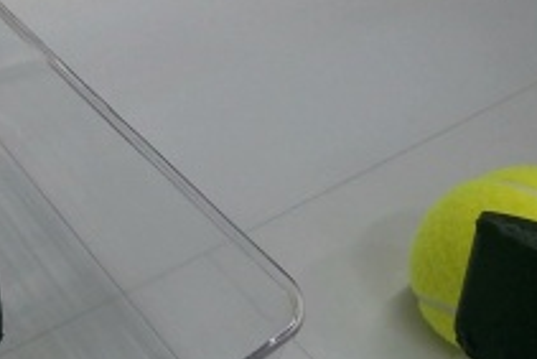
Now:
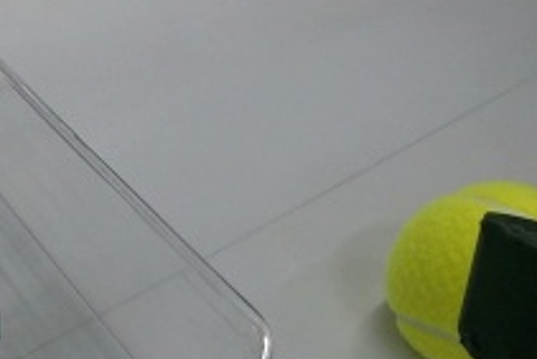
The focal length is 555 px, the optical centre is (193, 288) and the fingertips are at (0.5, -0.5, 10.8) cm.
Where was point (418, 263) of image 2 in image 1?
[443, 245]
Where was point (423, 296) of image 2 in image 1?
[448, 277]
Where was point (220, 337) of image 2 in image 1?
[248, 307]
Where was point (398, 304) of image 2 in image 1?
[421, 286]
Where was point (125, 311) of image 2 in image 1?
[153, 288]
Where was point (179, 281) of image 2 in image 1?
[211, 257]
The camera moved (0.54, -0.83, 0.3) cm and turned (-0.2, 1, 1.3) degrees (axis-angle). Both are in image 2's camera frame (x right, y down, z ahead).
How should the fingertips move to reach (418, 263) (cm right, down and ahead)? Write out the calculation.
Same point in image 1: (443, 245)
Lens distortion: small
Without the rotation = (443, 245) rotated by (0.2, -1, -1.3) degrees = (430, 238)
Disparity in y = 238 - 263 = -25 px
Pixels from centre = 238 - 288 = -50 px
Depth = (focal length × move down - pixels from centre × move ahead) / disparity = (555 × (-0.83) - (-50) × 0.3) / (-25) = (-460.65 - (-15)) / (-25) = -445.65 / (-25) = 17.8 cm
Right of the camera = (x - centre x) × depth / focal length = (418 - 193) × 17.8 / 555 = 7.2 cm
Down from the camera = (y - centre y) × depth / focal length = (263 - 288) × 17.8 / 555 = -0.8 cm
From the fingertips = (right, down, depth) - fingertips = (7.2, -0.8, 17.8) - (0.5, -0.5, 10.8) = (6.7, -0.3, 7.0) cm
Between the fingers? no
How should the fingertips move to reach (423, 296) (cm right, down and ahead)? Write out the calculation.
Same point in image 1: (448, 277)
Lens distortion: small
Without the rotation = (448, 277) rotated by (0.2, -1, -1.3) degrees = (436, 270)
Disparity in y = 270 - 296 = -26 px
Pixels from centre = 270 - 288 = -18 px
Depth = (focal length × move down - pixels from centre × move ahead) / disparity = (555 × (-0.83) - (-18) × 0.3) / (-26) = (-460.65 - (-5.4)) / (-26) = -455.25 / (-26) = 17.5 cm
Right of the camera = (x - centre x) × depth / focal length = (423 - 193) × 17.5 / 555 = 7.3 cm
Down from the camera = (y - centre y) × depth / focal length = (296 - 288) × 17.5 / 555 = 0.3 cm
From the fingertips = (right, down, depth) - fingertips = (7.3, 0.3, 17.5) - (0.5, -0.5, 10.8) = (6.8, 0.8, 6.7) cm
Between the fingers? no
